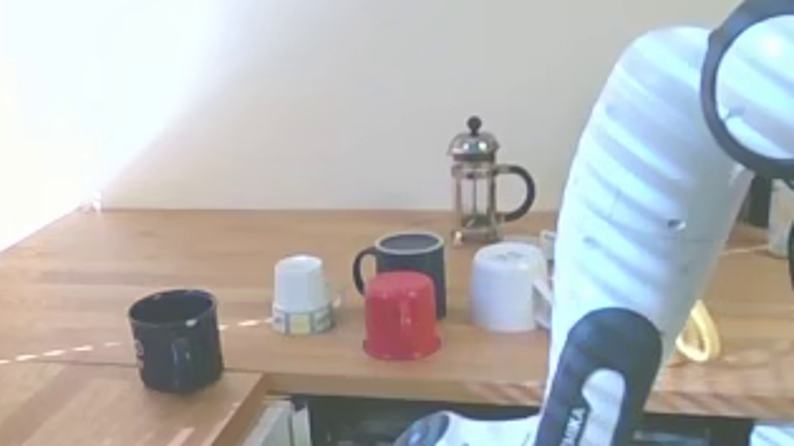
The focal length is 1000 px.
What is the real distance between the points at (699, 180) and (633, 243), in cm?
5.5
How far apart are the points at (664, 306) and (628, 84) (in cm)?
14.1
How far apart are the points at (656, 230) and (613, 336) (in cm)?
7.1
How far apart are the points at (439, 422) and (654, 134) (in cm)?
31.0
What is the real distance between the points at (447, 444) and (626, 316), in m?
0.213
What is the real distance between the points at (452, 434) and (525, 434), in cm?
5.8
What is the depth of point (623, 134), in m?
0.613
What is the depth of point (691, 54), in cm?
59.1
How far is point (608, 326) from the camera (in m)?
0.637
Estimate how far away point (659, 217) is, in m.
0.619
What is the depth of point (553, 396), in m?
0.666
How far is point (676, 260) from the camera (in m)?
0.636
